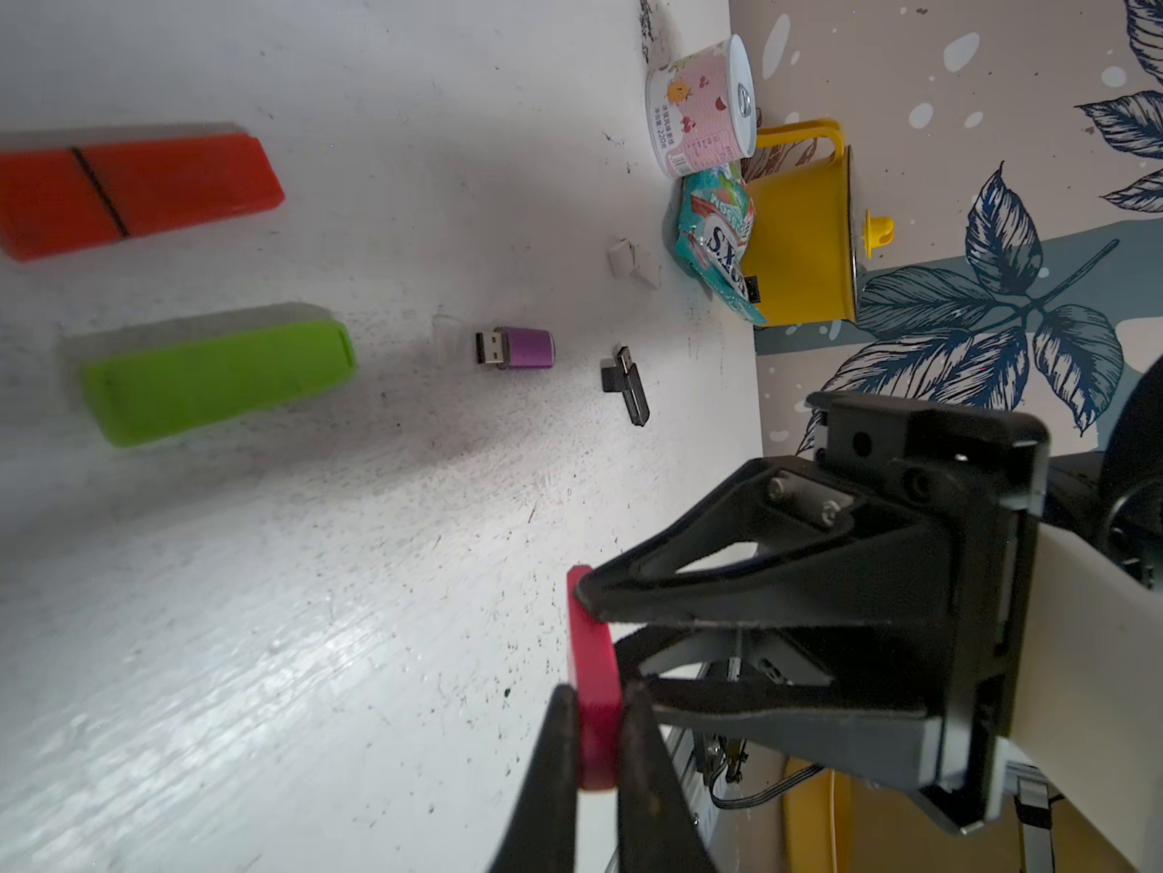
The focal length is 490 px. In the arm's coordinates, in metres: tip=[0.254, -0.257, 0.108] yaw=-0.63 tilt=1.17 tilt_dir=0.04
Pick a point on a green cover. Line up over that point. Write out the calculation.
Green cover: at (160, 392)
Where the gripper would land: (308, 640)
Offset right in the picture ≈ -0.043 m
Offset up in the picture ≈ 0.059 m
Picture right, in the arm's axes = (cos(yaw), sin(yaw)) = (cos(-0.63), sin(-0.63)) = (0.808, -0.589)
Picture up, in the arm's axes = (-sin(yaw), cos(yaw)) = (0.589, 0.808)
Move = offset right · picture right + offset up · picture up = -0.043 · (0.808, -0.589) + 0.059 · (0.589, 0.808) = (0.000, 0.073) m
New position = tip + move = (0.254, -0.257) + (0.000, 0.073) = (0.254, -0.184) m
Distance to move = √(0.000² + 0.073²) = 0.073 m
Lined up before the move (within 0.02 m)? 0.073 ≥ 0.02, so no
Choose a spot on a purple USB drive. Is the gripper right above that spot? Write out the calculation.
Purple USB drive: at (509, 347)
Where the gripper would land: (308, 640)
Offset right in the picture ≈ 0.070 m
Offset up in the picture ≈ 0.097 m
Picture right, in the arm's axes = (cos(yaw), sin(yaw)) = (cos(-0.63), sin(-0.63)) = (0.808, -0.589)
Picture up, in the arm's axes = (-sin(yaw), cos(yaw)) = (0.589, 0.808)
Move = offset right · picture right + offset up · picture up = 0.070 · (0.808, -0.589) + 0.097 · (0.589, 0.808) = (0.114, 0.037) m
New position = tip + move = (0.254, -0.257) + (0.114, 0.037) = (0.368, -0.220) m
Distance to move = √(0.114² + 0.037²) = 0.120 m
Lined up (within 0.02 m)? 0.120 ≥ 0.02, so no
